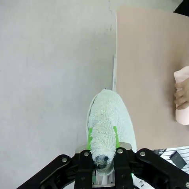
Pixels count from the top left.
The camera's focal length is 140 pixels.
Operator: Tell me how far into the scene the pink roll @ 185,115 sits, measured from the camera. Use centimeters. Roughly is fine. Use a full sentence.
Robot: The pink roll @ 185,115 lies at roughly 47 cm from the camera.
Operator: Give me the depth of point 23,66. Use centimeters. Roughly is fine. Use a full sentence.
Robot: From the viewpoint of this photo, point 23,66 is 134 cm away.
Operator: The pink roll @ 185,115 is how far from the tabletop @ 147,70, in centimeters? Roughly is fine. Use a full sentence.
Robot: The direct distance between the tabletop @ 147,70 and the pink roll @ 185,115 works out to 23 cm.
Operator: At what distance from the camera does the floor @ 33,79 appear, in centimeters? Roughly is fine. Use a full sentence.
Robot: The distance between the camera and the floor @ 33,79 comes out to 135 cm.
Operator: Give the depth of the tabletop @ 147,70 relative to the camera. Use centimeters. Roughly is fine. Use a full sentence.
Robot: Seen from the camera, the tabletop @ 147,70 lies at a depth of 55 cm.
